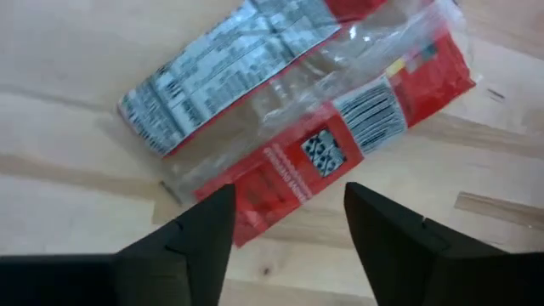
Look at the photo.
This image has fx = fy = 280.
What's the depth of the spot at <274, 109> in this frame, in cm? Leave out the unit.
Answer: 13.4
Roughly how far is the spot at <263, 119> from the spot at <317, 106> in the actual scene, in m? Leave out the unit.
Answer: 0.027
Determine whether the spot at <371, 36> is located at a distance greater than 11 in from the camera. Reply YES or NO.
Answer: NO
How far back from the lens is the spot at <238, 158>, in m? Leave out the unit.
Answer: 0.137
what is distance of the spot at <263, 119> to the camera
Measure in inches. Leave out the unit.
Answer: 5.3
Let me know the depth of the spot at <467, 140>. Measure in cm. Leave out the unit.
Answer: 16.9
